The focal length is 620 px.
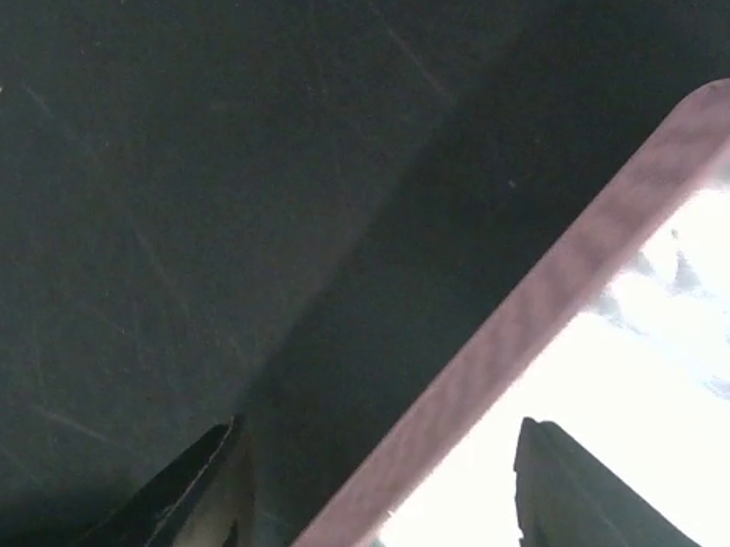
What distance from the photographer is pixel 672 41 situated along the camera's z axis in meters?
0.13

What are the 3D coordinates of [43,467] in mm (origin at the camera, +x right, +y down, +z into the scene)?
(-94, 56, 181)

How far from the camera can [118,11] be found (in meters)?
0.15

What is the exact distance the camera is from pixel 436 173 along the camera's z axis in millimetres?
141

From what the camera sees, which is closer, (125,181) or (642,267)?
(642,267)

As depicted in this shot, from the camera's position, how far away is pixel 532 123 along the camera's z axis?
0.14 metres

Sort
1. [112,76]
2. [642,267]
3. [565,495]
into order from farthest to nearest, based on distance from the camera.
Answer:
[112,76]
[642,267]
[565,495]

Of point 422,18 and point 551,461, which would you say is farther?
point 422,18

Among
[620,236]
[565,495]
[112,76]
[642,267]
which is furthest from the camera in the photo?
[112,76]

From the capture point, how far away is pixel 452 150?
0.14 metres

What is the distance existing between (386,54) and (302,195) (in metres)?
0.04

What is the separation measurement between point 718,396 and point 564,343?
0.03 m

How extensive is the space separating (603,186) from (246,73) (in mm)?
87

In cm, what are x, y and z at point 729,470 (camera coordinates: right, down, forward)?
(8.1, 4.4, 13.7)

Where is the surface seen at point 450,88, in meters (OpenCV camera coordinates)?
(0.019, -0.042, 0.137)

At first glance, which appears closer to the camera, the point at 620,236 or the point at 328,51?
the point at 620,236

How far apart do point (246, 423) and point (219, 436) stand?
0.08 metres

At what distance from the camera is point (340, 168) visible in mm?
146

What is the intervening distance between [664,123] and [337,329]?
8.7cm

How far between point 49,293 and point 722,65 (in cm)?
17.5

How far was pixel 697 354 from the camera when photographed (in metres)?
0.13

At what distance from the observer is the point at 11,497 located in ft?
0.61

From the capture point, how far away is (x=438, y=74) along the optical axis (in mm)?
137
